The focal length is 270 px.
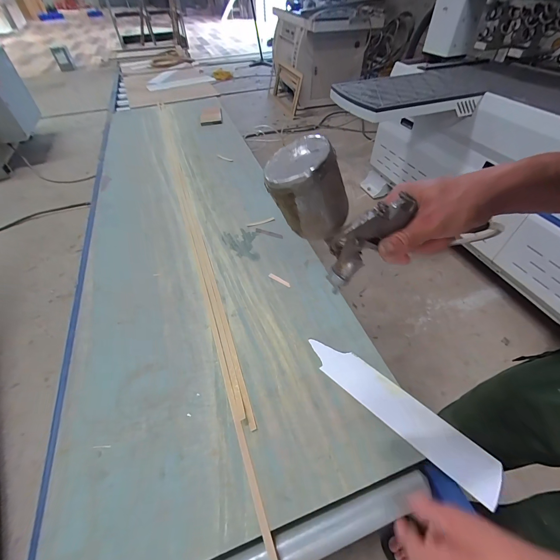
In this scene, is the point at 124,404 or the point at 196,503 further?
the point at 124,404

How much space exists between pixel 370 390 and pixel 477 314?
117.1cm

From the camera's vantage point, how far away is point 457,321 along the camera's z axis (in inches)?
54.35

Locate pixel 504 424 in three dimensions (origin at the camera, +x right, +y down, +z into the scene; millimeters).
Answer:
(446, 288, 542)

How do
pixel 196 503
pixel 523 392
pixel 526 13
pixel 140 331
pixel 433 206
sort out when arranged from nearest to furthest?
pixel 433 206, pixel 196 503, pixel 523 392, pixel 140 331, pixel 526 13

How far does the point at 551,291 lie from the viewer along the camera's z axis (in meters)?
1.194

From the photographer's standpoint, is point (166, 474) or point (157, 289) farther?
point (157, 289)

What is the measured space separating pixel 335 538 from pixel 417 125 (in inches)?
66.41

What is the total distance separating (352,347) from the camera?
2.062 ft

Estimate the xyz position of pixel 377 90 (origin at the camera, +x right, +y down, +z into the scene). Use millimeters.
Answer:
(442, -858, 1236)

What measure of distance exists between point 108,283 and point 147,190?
0.436 m

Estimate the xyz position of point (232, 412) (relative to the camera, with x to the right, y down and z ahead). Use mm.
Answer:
(-93, 262, 542)

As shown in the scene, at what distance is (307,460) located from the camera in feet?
1.596

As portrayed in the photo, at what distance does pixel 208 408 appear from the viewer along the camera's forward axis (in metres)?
0.551

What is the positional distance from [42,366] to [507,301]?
2.317 meters

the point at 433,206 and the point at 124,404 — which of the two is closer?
the point at 433,206

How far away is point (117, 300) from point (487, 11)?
2167 mm

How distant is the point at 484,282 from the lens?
4.723 ft

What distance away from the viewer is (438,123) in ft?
4.461

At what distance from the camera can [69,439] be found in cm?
51.3

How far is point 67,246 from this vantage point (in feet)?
5.791

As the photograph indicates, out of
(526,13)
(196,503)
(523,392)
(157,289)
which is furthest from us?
(526,13)

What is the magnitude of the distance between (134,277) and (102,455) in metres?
0.451
